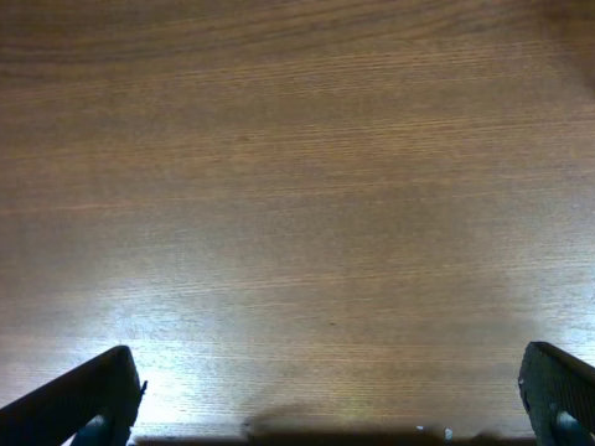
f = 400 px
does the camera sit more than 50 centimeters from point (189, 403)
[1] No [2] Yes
[1] No
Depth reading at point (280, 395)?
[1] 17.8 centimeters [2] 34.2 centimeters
[2] 34.2 centimeters
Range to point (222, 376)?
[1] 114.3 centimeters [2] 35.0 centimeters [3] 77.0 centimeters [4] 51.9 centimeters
[2] 35.0 centimeters
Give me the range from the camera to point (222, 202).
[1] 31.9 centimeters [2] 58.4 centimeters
[1] 31.9 centimeters
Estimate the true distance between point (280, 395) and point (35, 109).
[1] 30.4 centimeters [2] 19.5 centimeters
[1] 30.4 centimeters
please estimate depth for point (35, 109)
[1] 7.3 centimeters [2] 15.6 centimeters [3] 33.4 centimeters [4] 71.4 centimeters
[3] 33.4 centimeters
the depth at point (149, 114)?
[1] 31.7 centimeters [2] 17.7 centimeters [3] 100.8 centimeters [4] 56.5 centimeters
[1] 31.7 centimeters
